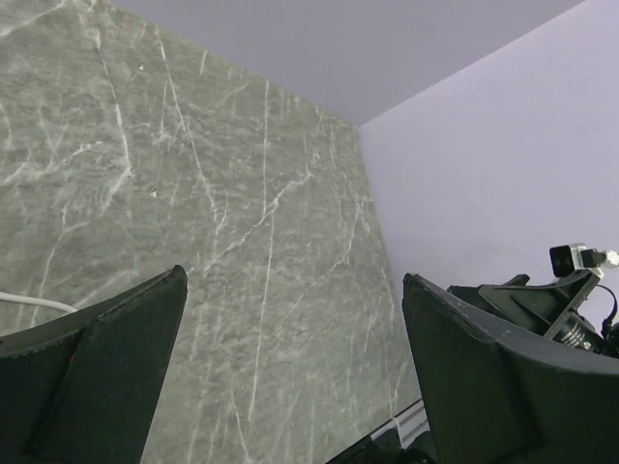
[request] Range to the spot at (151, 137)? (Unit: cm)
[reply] I'd say 51.8 cm.
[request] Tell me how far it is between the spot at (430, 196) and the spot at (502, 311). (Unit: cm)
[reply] I get 52.7 cm.
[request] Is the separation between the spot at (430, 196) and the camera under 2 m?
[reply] Yes
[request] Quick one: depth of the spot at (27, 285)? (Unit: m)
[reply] Maybe 0.361 m.
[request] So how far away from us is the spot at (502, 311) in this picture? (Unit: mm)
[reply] The depth is 411 mm.
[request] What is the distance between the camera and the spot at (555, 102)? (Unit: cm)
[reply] About 74.8 cm.
